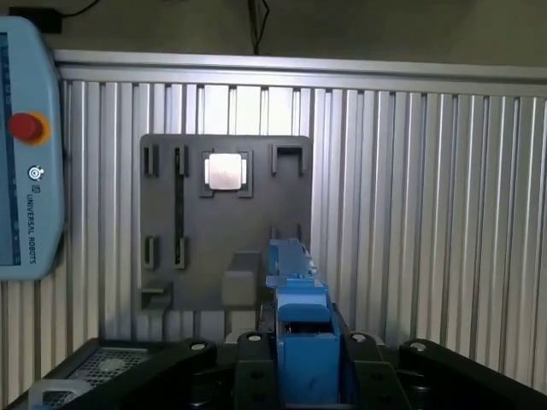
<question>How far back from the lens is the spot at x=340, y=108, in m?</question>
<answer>0.415 metres</answer>
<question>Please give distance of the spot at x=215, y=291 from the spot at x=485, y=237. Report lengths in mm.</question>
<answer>348 millimetres</answer>
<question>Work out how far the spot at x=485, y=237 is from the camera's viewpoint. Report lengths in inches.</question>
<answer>16.8 inches</answer>
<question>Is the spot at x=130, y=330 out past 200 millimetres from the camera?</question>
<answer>yes</answer>
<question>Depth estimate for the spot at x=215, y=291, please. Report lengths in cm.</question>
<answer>41.6 centimetres</answer>
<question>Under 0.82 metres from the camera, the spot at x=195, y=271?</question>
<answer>yes</answer>
